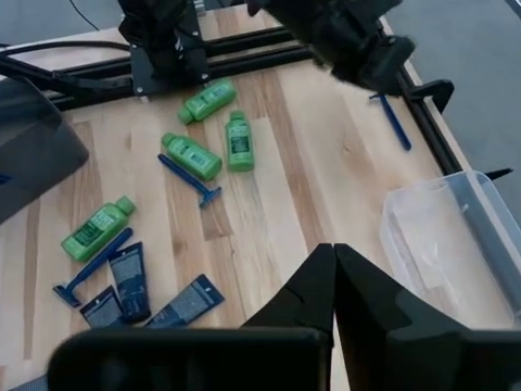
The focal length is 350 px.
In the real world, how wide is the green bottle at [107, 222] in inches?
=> 1.5 in
